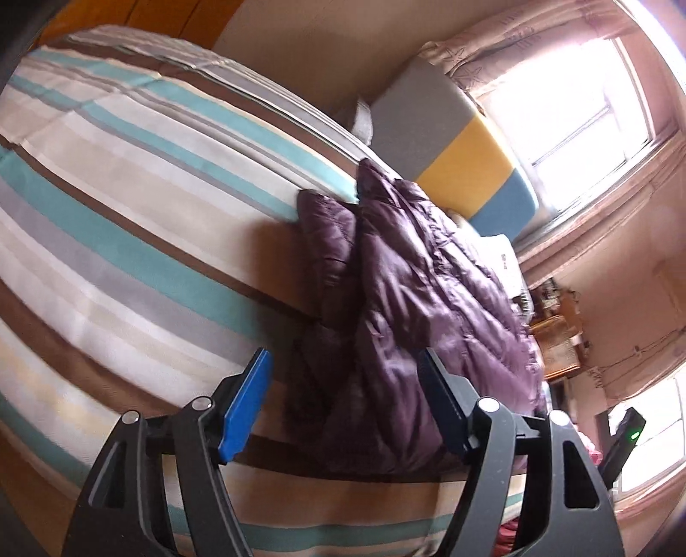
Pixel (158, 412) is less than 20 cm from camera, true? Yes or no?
Yes.
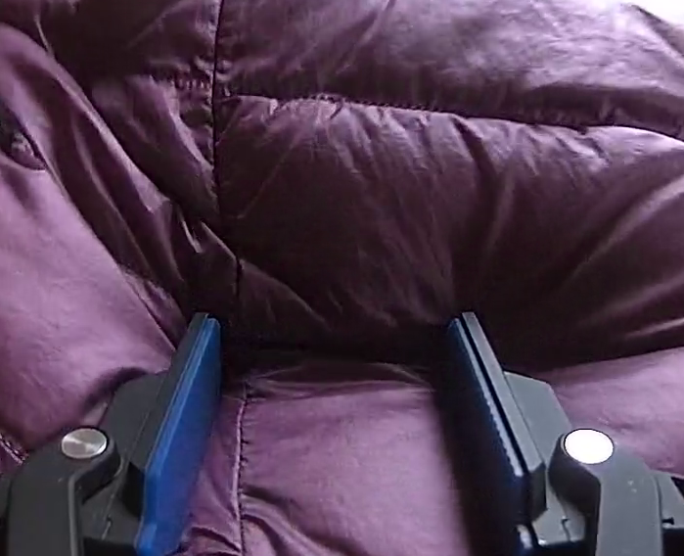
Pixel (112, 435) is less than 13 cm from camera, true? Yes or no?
Yes.
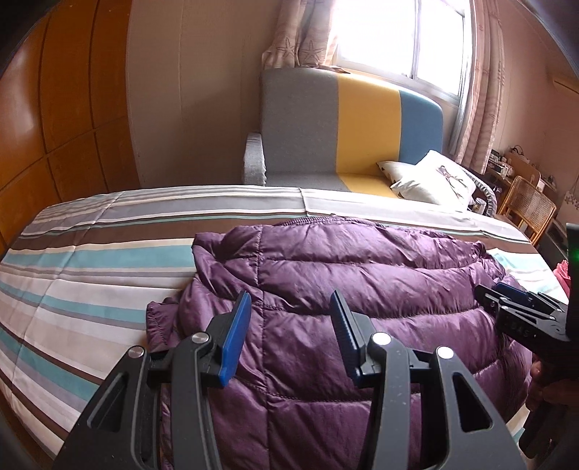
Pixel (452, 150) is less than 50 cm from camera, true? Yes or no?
No.
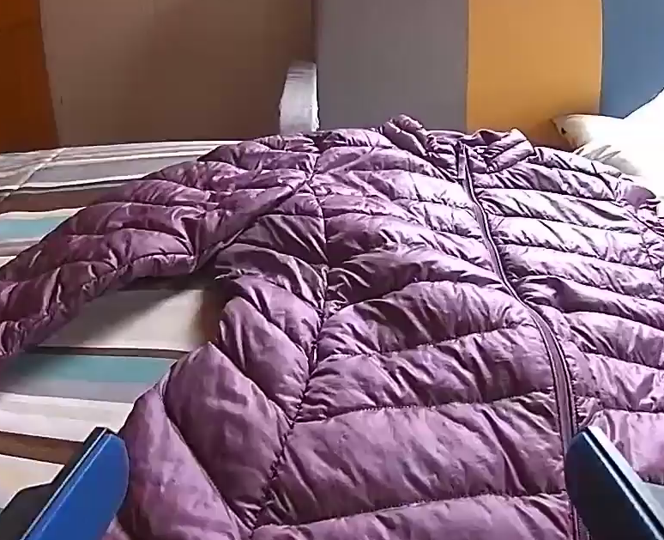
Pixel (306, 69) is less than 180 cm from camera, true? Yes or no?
Yes.
